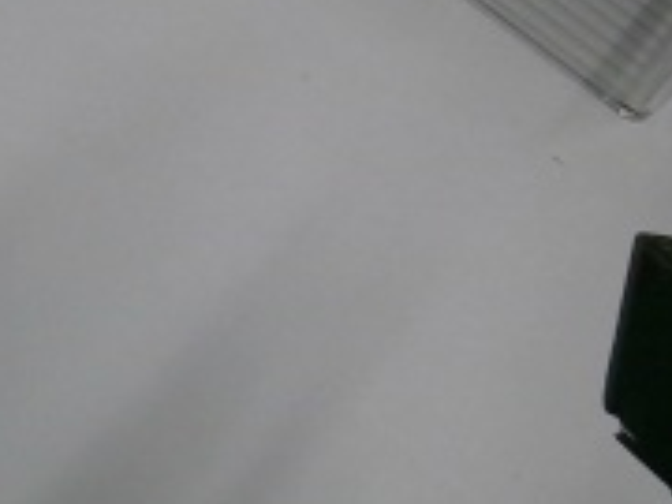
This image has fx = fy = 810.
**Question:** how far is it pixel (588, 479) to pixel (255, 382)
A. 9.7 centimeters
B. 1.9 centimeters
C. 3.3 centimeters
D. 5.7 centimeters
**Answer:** A. 9.7 centimeters

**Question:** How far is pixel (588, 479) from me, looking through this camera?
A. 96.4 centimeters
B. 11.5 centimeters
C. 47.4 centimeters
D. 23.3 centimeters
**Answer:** D. 23.3 centimeters

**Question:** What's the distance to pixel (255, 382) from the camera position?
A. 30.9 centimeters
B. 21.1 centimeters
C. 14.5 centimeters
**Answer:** B. 21.1 centimeters

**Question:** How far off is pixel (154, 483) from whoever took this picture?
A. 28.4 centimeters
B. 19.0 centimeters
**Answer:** B. 19.0 centimeters

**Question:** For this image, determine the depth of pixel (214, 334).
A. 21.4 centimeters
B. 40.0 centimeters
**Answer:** A. 21.4 centimeters

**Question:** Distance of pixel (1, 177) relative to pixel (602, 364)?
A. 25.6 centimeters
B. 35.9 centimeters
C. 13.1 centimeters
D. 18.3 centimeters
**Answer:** D. 18.3 centimeters

